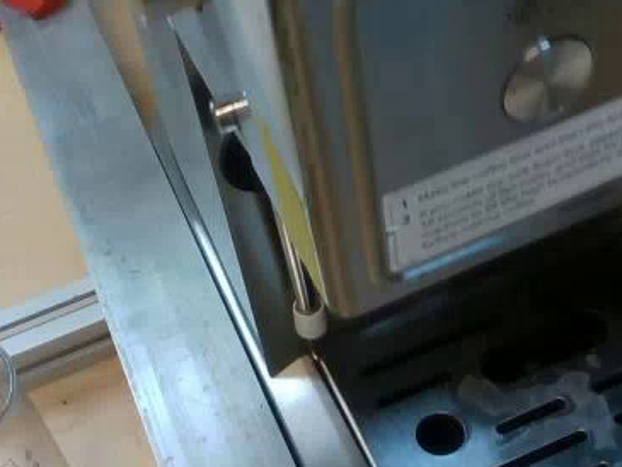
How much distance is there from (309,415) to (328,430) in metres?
0.01

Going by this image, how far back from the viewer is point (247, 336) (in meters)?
0.44

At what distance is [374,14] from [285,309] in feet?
0.78

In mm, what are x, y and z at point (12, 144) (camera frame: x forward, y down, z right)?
(610, -51, -172)

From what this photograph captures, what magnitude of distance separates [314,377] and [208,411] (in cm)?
4.5

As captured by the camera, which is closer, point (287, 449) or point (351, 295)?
point (351, 295)

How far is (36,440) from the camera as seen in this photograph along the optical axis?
1.265 feet

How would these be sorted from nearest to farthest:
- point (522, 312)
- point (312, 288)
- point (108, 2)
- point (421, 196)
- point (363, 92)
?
point (363, 92)
point (421, 196)
point (312, 288)
point (522, 312)
point (108, 2)

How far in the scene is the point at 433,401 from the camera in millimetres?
402

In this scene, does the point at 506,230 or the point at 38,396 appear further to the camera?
the point at 38,396

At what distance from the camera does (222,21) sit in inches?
8.59

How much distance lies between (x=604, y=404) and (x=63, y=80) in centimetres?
33.3

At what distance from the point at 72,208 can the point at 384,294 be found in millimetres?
310

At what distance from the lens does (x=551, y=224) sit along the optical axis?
0.752ft

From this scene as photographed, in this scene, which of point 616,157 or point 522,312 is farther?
point 522,312

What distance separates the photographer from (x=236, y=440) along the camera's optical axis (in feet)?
1.34

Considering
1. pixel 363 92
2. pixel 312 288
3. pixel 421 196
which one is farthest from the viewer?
pixel 312 288

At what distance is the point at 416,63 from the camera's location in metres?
0.18

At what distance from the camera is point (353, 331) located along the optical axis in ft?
1.40

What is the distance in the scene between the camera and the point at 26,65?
0.58 metres

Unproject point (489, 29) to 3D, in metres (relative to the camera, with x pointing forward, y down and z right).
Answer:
(0.181, -0.035, 0.031)

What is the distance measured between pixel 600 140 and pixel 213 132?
0.505ft

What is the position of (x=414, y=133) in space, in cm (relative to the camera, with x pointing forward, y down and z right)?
(19.2, -1.8, 1.9)
